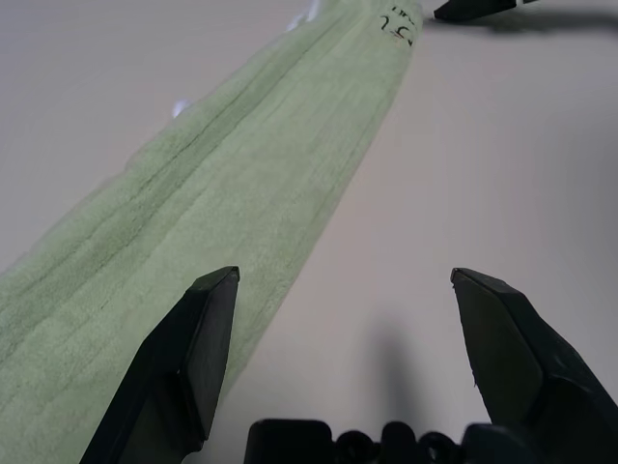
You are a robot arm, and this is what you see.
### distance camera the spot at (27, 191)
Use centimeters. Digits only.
21.5

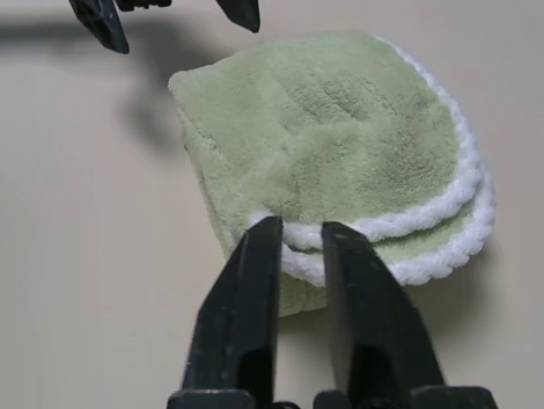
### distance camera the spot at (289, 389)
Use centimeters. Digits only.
16.7

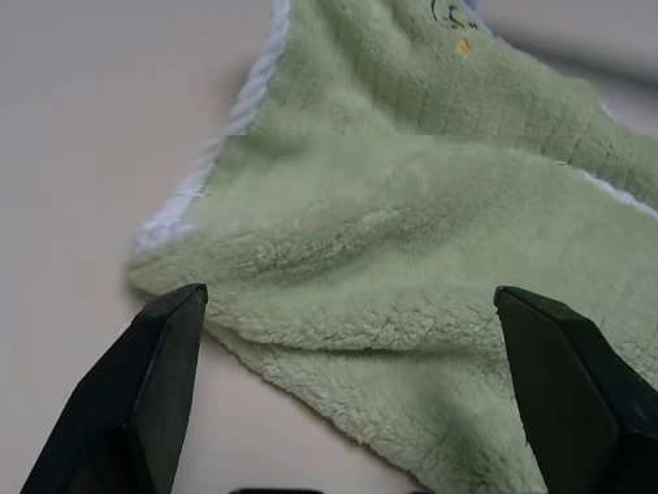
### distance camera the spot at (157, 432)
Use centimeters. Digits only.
8.3

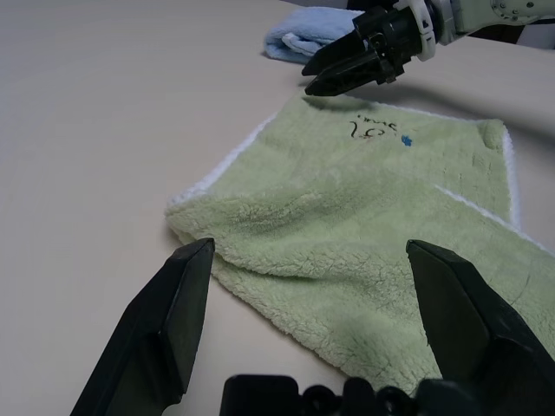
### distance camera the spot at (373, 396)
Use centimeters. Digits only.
6.0

